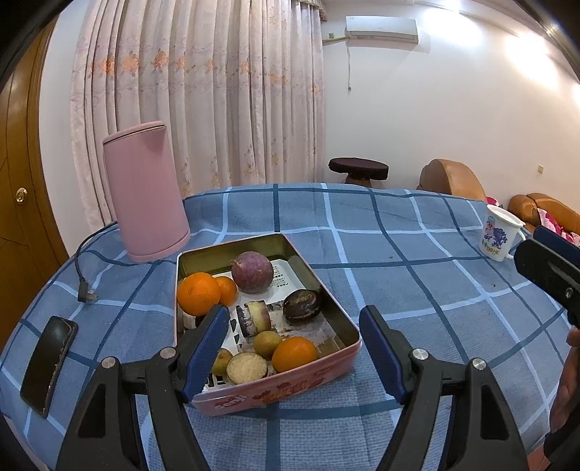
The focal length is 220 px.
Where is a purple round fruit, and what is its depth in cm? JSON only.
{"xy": [252, 270], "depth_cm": 24.8}
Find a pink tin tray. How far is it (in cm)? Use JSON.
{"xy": [220, 398], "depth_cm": 12.5}
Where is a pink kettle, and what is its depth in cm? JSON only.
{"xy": [140, 166], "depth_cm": 26.4}
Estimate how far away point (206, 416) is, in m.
0.140
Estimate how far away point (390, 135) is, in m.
2.131
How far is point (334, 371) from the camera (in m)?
0.166
